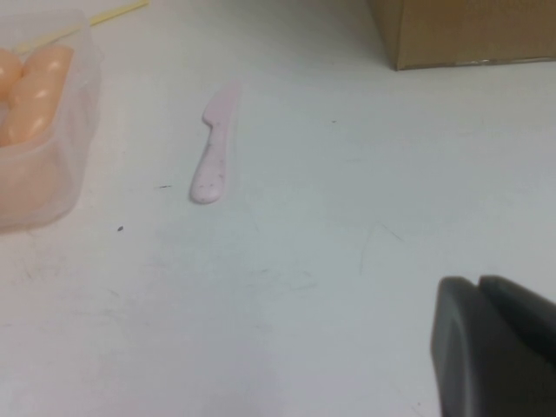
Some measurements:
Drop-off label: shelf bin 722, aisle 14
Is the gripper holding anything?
No, the gripper isn't holding or touching anything that can be seen.
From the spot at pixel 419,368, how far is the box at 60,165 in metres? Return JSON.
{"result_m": 0.237}
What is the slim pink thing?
A pink toy or plastic knife
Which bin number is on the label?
Bin 722
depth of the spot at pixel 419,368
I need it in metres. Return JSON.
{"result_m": 0.238}
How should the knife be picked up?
Grip it gently around the middle of its handle, since it lies flat and looks light.
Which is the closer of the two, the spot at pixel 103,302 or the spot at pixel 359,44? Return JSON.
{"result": "spot at pixel 103,302"}
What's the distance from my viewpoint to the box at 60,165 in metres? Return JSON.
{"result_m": 0.325}
